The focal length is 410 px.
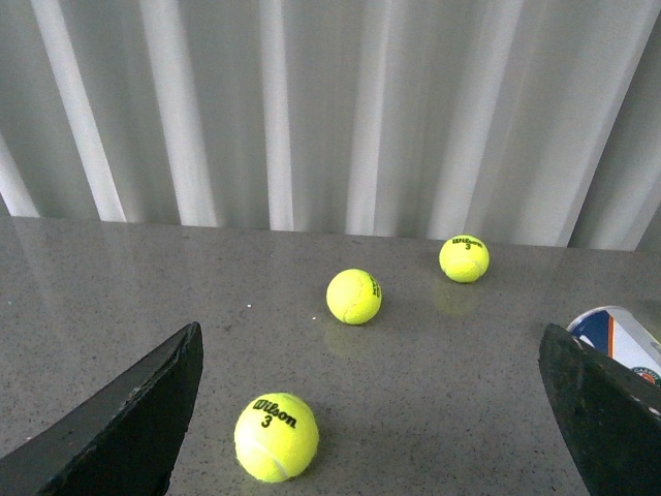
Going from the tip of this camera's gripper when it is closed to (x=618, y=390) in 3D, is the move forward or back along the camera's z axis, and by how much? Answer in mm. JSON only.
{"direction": "back", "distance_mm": 27}

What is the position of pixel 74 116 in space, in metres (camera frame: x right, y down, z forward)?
(-0.377, -0.204, 0.604)

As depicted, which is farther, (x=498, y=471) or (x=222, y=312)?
(x=222, y=312)

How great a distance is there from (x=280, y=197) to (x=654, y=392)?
0.625 m

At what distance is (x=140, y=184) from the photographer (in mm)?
693

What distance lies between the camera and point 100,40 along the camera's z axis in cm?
56.3

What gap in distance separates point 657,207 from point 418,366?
53.2 centimetres

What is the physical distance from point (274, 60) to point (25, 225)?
0.494m

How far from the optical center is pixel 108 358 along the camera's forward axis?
0.443 meters

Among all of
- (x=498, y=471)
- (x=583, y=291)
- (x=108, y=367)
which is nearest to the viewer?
(x=498, y=471)

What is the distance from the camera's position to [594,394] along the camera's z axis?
0.265 ft

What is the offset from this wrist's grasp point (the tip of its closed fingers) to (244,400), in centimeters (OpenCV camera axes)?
(-9.4, 12.3, 30.4)

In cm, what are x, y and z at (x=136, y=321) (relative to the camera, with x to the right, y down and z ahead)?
(-23.2, 8.2, 49.3)

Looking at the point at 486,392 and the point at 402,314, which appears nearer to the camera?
the point at 486,392

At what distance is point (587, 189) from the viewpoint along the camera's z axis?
650 mm

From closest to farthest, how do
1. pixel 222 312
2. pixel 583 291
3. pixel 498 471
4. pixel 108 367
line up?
1. pixel 498 471
2. pixel 108 367
3. pixel 222 312
4. pixel 583 291

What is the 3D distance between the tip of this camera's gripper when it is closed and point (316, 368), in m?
0.363

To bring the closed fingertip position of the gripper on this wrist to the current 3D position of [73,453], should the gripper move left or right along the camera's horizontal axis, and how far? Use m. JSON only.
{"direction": "left", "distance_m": 0.047}

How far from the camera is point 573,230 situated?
72.7 centimetres

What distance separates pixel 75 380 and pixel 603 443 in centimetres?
46.5

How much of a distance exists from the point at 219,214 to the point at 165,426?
64.8 cm

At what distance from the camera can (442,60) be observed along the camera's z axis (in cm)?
57.1

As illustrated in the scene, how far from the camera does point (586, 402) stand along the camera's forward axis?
83 mm

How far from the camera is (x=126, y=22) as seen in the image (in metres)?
0.557

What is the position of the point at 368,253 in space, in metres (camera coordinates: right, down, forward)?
(0.061, -0.001, 0.667)

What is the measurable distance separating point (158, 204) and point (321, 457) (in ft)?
1.769

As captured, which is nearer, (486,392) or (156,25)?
(486,392)
